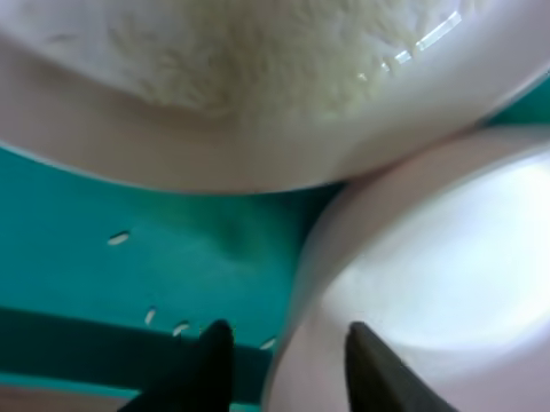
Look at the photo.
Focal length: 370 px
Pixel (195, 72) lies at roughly 87 millimetres from the camera.
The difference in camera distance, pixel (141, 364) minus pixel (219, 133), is 34 millimetres.
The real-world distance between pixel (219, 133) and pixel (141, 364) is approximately 84 millimetres.
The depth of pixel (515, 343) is 128 millimetres.
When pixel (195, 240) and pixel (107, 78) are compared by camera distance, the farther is pixel (195, 240).
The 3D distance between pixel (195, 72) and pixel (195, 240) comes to 48 millimetres.
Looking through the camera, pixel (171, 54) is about 85 millimetres away.
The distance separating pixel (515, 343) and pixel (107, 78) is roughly 152 millimetres.
